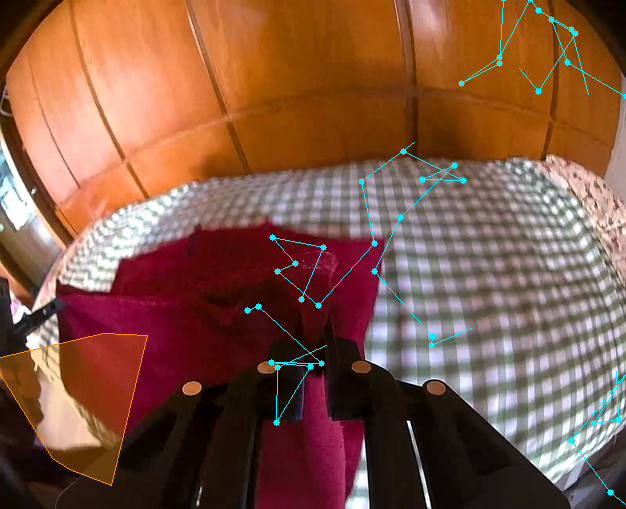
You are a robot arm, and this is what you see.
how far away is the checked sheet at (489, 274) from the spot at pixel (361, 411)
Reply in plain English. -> From the spot at pixel (361, 411) to the checked sheet at (489, 274) it is 27.3 centimetres.
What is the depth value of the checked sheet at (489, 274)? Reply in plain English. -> The checked sheet at (489, 274) appears at a camera distance of 24.3 centimetres.
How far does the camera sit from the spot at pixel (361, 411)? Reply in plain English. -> In this image, the depth of the spot at pixel (361, 411) is roughly 6.5 centimetres.
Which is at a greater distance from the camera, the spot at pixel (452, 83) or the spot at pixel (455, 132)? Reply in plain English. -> Depth comparison of the spot at pixel (452, 83) and the spot at pixel (455, 132): the farther is the spot at pixel (455, 132).
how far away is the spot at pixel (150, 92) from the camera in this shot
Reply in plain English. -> From where the picture was taken, the spot at pixel (150, 92) is about 37.1 centimetres away.
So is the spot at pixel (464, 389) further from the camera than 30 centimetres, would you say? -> No
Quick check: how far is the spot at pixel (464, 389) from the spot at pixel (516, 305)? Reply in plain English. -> The real-world distance between the spot at pixel (464, 389) and the spot at pixel (516, 305) is approximately 12.5 centimetres.
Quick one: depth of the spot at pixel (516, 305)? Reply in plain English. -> The spot at pixel (516, 305) sits 20.5 centimetres from the camera.
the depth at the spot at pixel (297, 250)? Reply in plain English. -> The range from the camera to the spot at pixel (297, 250) is 30.1 centimetres.
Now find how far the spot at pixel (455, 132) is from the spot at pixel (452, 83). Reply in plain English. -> The distance separating the spot at pixel (452, 83) and the spot at pixel (455, 132) is roughly 11.4 centimetres.
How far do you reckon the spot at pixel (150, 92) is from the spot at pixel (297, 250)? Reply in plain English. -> Measured point to point, the spot at pixel (150, 92) and the spot at pixel (297, 250) are 54.7 centimetres apart.
